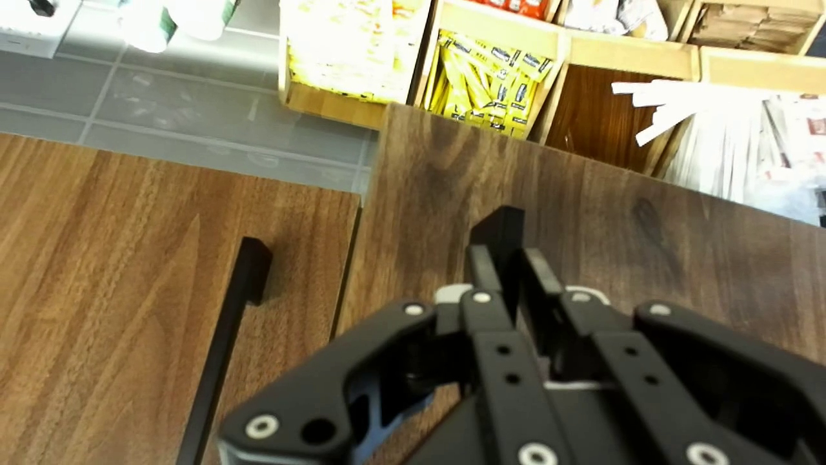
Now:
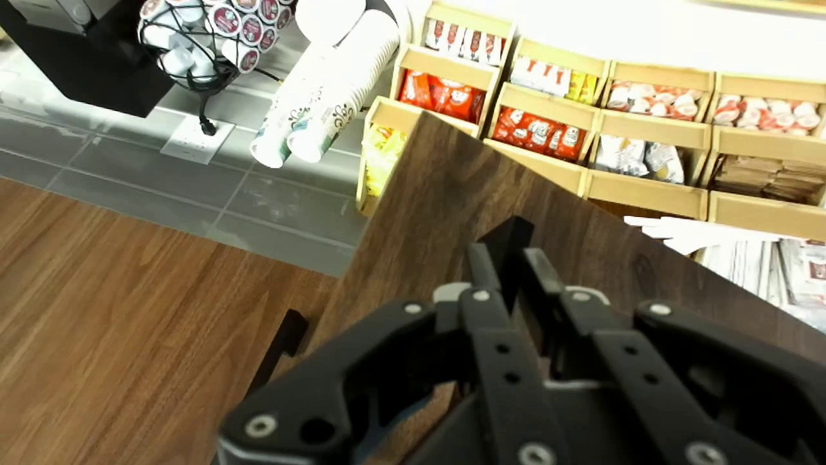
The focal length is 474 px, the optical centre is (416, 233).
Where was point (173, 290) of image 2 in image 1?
[37, 230]
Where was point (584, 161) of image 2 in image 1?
[553, 23]
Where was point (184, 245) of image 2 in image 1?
[39, 159]
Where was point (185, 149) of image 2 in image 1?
[12, 38]
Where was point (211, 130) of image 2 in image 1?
[47, 9]
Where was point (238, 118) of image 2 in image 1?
out of view
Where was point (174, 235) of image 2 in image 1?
[17, 144]
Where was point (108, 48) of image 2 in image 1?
out of view
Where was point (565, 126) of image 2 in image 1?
out of view
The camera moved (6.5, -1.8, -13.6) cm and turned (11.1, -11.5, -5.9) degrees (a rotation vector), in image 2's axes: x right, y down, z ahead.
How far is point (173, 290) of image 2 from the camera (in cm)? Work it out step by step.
Match in image 1: (37, 230)
Lens distortion: small
With the camera's turn undone = (37, 230) rotated by (-11.1, 11.5, 5.9) degrees = (168, 287)
Parallax in x = 168 − 173 = -5 px, too small to triangulate
Estimated depth ≈ 47.1 cm
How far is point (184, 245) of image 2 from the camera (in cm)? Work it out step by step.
Match in image 1: (39, 159)
Lens distortion: small
With the camera's turn undone = (39, 159) rotated by (-11.1, 11.5, 5.9) degrees = (183, 226)
Parallax in y = 226 − 245 = -19 px
Pixels from centre = 226 − 233 = -7 px
Depth = (focal length × move down − pixels from centre × move ahead) ÷ parallax = (474 × (-1.8) − (-7) × (-13.6)) ÷ (-19) = (-853.2 − 95.2) ÷ (-19) = -948.4 ÷ (-19) = 49.9 cm
